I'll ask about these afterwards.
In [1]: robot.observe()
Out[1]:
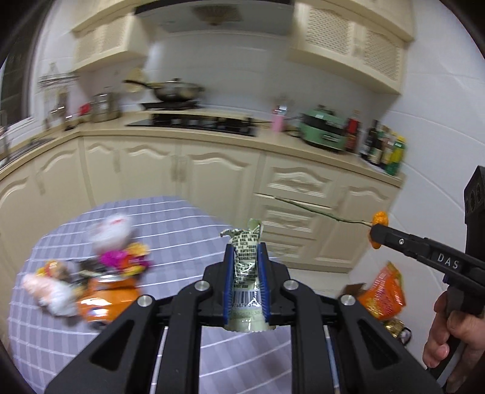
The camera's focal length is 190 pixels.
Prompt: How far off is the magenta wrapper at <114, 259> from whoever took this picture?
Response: 223 millimeters

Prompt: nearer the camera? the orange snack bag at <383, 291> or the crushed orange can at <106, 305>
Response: the crushed orange can

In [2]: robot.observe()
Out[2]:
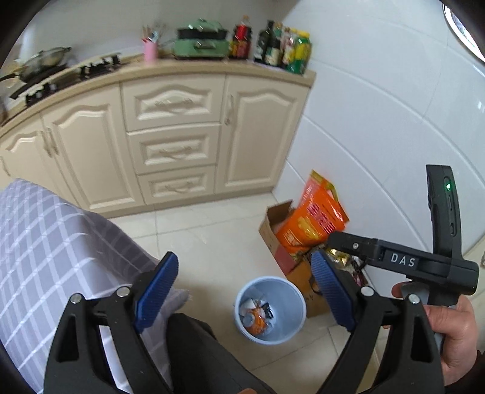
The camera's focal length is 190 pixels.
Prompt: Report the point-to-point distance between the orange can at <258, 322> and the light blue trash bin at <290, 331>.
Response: 166 millimeters

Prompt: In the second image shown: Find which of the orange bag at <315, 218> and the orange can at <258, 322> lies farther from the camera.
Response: the orange bag

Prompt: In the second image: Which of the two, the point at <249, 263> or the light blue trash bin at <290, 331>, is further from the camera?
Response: the point at <249, 263>

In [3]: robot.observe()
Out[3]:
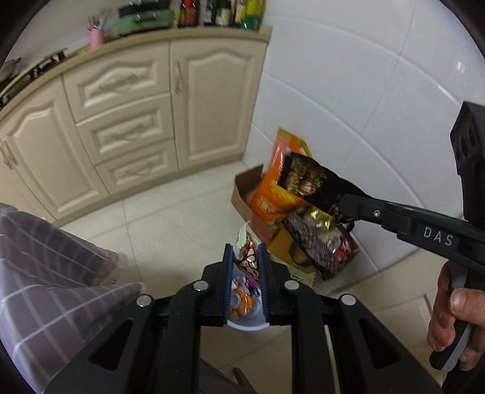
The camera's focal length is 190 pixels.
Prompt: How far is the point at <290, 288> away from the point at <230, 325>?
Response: 466 millimeters

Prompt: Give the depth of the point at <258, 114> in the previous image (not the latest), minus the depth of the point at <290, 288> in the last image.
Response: 694 millimeters

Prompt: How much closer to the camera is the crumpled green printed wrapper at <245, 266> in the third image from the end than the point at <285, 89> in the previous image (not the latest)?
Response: 595 millimeters

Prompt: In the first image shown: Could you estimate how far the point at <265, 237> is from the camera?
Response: 1051 millimeters

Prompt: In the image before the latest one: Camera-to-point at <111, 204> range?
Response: 823 millimeters

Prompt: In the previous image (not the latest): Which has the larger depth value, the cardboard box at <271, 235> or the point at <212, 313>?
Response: the cardboard box at <271, 235>

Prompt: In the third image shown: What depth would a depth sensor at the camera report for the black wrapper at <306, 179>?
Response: 151 millimeters

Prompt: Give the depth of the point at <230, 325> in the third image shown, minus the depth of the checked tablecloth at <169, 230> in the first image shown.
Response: 76 millimeters

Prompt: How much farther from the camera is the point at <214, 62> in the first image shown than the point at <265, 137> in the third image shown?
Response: 153 millimeters

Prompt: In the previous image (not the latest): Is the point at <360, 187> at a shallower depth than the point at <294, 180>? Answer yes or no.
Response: yes

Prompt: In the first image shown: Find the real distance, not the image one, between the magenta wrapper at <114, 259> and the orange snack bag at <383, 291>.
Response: 1094 millimeters

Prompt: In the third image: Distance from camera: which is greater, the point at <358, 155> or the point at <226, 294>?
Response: the point at <358, 155>

